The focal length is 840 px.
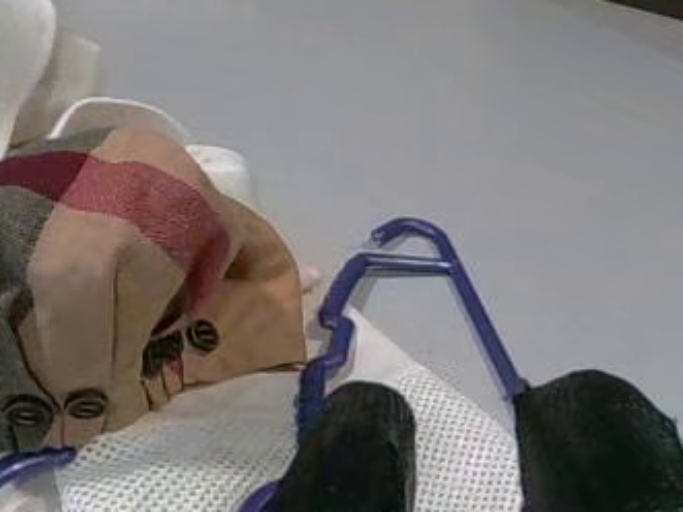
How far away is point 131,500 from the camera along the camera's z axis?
0.224 meters

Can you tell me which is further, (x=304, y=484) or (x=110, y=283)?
(x=110, y=283)

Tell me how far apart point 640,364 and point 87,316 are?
0.210 m

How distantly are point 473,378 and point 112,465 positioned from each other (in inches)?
5.12

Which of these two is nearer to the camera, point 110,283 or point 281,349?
point 110,283

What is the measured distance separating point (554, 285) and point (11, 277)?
0.232m

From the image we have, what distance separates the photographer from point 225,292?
25.8 cm

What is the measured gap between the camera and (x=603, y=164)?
0.470 m

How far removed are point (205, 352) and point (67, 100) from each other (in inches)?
4.35

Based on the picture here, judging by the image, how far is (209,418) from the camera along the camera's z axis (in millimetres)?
255

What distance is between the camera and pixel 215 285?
9.10 inches

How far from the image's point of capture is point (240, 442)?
9.83 inches

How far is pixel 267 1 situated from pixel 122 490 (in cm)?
50.6

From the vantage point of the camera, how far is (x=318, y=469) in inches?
3.11

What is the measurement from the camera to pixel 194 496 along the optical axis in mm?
228

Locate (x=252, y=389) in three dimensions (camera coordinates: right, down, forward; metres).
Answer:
(-0.029, 0.044, 0.271)

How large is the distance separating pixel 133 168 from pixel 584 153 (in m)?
0.331

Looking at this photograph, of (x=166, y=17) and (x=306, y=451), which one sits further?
(x=166, y=17)

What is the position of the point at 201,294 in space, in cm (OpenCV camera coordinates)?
(-3.8, 1.1, 22.7)

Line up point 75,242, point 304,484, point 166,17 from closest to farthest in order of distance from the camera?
point 304,484, point 75,242, point 166,17

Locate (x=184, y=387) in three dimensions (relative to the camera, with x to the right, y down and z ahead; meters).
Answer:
(-0.048, 0.041, 0.257)

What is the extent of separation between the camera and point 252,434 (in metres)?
0.254

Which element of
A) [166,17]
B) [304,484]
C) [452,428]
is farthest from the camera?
[166,17]
